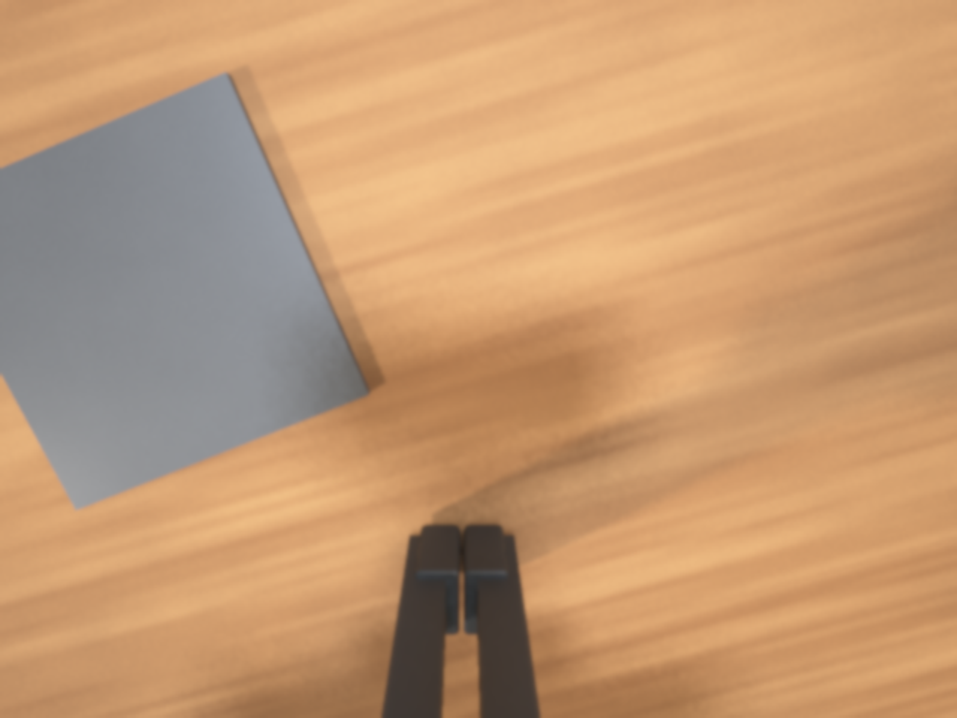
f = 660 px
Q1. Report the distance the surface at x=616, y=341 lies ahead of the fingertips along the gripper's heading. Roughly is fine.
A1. 5 mm

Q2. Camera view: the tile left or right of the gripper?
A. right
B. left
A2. B

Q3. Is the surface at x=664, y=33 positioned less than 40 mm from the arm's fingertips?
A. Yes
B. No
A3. B

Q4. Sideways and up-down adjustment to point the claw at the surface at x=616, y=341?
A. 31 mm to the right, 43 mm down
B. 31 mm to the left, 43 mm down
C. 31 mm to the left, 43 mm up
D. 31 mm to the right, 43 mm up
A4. D

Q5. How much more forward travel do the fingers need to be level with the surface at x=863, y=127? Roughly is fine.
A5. 8 mm

